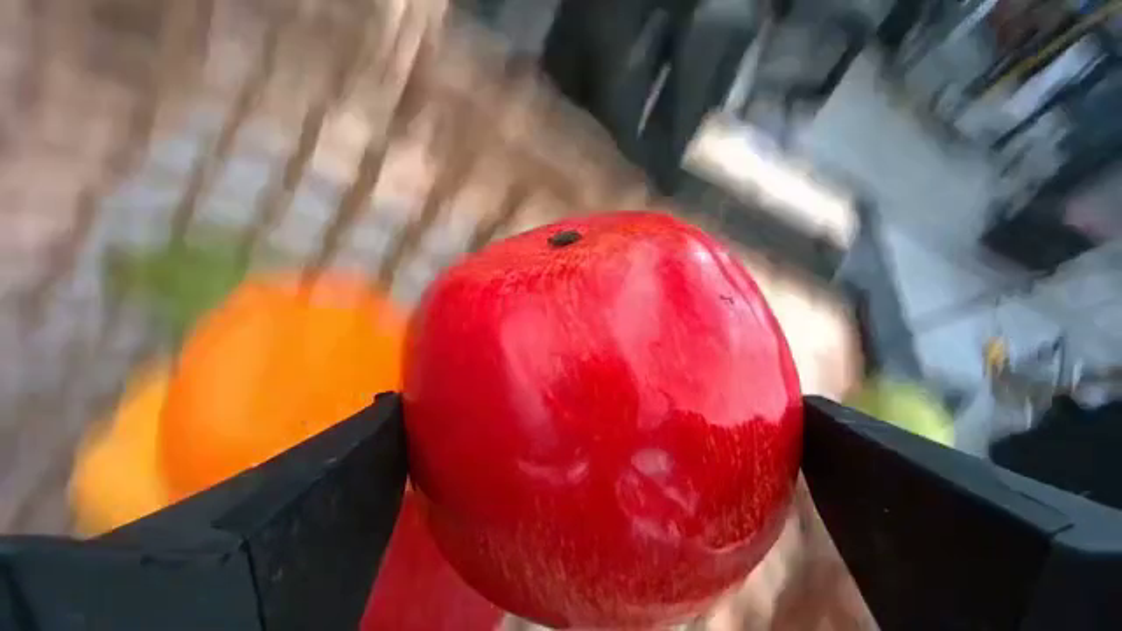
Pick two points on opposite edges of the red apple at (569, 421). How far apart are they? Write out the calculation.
Actual span ≈ 6.7 cm
Opposite edges: (405, 421), (802, 421)
Apparent span = 802 − 405 = 397 px
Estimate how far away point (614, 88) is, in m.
0.213
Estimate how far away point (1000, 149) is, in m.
3.958
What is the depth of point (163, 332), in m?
0.225
